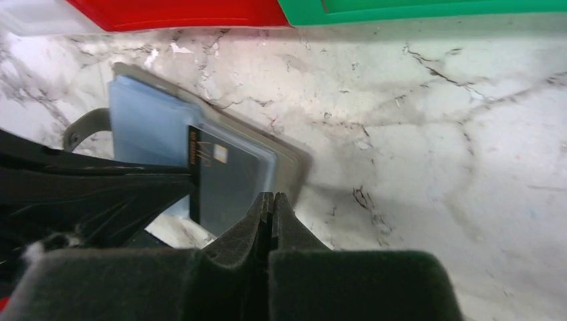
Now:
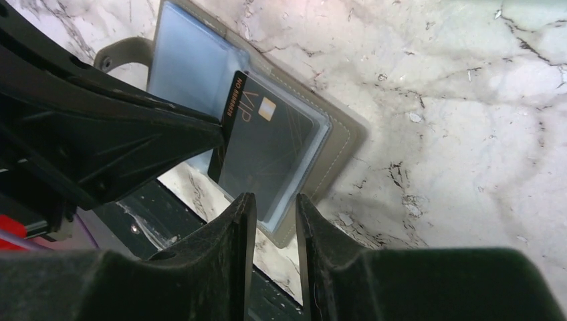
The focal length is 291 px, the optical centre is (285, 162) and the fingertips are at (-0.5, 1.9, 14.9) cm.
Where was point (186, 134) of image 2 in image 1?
[159, 190]
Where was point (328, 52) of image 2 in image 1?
[278, 100]
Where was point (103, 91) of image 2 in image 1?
[77, 171]
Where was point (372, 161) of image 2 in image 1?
[337, 189]
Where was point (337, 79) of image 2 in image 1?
[290, 123]
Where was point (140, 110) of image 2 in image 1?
[112, 180]
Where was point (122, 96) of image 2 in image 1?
[94, 171]
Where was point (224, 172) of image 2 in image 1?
[203, 213]
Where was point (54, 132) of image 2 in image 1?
[41, 217]
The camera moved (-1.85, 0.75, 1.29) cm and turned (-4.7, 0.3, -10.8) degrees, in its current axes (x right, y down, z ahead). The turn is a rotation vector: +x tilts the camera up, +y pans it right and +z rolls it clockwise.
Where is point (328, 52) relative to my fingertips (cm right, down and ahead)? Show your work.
In image 1: (278, 100)
Lens distortion: small
Without the rotation = (278, 100) rotated by (4.7, -0.3, 10.8) degrees = (291, 74)
Disparity in x = 291 - 328 = -37 px
Pixels from centre = 291 - 285 = 6 px
Depth = (focal length * move right - pixels from centre * move ahead) / disparity = (291 * (-1.85) - 6 * 1.29) / (-37) = (-538.35 - 7.74) / (-37) = -546.09 / (-37) = 14.8 cm
Right of the camera = (x - centre x) * depth / focal length = (328 - 285) * 14.8 / 291 = 2.2 cm
Down from the camera = (y - centre y) * depth / focal length = (52 - 162) * 14.8 / 291 = -5.6 cm
From the fingertips = (right, down, depth) - fingertips = (2.2, -5.6, 14.8) - (-0.5, 1.9, 14.9) = (2.7, -7.5, -0.1) cm
If I closed now, would that point be between the fingertips? no
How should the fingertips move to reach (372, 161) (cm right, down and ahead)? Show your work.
In image 1: (337, 189)
Lens distortion: small
Without the rotation = (337, 189) rotated by (4.7, -0.3, 10.8) degrees = (331, 174)
Disparity in x = 331 - 372 = -41 px
Pixels from centre = 331 - 285 = 46 px
Depth = (focal length * move right - pixels from centre * move ahead) / disparity = (291 * (-1.85) - 46 * 1.29) / (-41) = (-538.35 - 59.34) / (-41) = -597.69 / (-41) = 14.6 cm
Right of the camera = (x - centre x) * depth / focal length = (372 - 285) * 14.6 / 291 = 4.4 cm
Down from the camera = (y - centre y) * depth / focal length = (161 - 162) * 14.6 / 291 = -0.1 cm
From the fingertips = (right, down, depth) - fingertips = (4.4, -0.1, 14.6) - (-0.5, 1.9, 14.9) = (4.9, -2.0, -0.3) cm
If I closed now, would that point be between the fingertips? maybe
